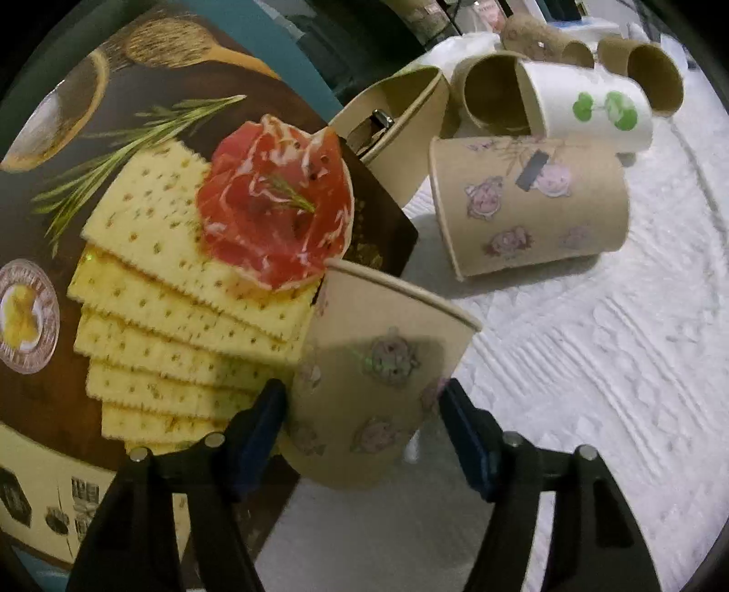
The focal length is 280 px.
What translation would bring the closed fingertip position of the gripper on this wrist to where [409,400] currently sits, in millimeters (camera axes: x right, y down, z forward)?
(17, -3, -36)

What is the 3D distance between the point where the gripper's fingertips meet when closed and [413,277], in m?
0.081

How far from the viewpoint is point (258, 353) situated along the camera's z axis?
130mm

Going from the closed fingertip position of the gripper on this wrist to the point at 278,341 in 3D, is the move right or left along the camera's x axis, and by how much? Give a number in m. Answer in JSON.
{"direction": "left", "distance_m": 0.042}

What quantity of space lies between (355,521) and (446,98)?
31.0 cm

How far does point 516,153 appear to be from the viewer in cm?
9.2

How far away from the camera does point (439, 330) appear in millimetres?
89

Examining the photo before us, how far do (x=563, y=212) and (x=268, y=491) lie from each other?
22.2 centimetres

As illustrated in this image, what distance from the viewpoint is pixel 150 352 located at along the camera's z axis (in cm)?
9.1

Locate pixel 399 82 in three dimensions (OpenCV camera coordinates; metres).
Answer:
(0.041, -0.243, 0.223)

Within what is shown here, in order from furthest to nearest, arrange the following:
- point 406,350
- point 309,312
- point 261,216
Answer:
point 309,312, point 261,216, point 406,350

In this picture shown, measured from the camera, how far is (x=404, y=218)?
0.181 meters

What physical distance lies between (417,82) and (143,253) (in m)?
0.283

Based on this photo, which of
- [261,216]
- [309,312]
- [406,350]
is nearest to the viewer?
[406,350]

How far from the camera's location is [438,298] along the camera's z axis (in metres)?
0.086

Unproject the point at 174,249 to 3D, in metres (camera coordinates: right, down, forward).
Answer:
(-0.075, -0.024, 0.092)

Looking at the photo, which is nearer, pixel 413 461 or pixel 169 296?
pixel 169 296

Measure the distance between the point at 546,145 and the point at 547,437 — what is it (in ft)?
0.420

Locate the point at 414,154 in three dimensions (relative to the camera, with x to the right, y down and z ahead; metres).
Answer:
(0.041, -0.119, 0.186)

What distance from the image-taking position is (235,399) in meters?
0.124

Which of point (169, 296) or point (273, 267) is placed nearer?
point (169, 296)

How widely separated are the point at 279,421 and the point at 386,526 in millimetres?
84

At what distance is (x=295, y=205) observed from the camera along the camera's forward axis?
0.127m

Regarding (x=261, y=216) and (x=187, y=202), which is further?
(x=261, y=216)

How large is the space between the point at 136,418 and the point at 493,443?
0.142 metres

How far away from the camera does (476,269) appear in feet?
0.418

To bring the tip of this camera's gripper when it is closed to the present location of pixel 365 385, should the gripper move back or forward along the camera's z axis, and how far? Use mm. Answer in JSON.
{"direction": "back", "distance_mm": 39}
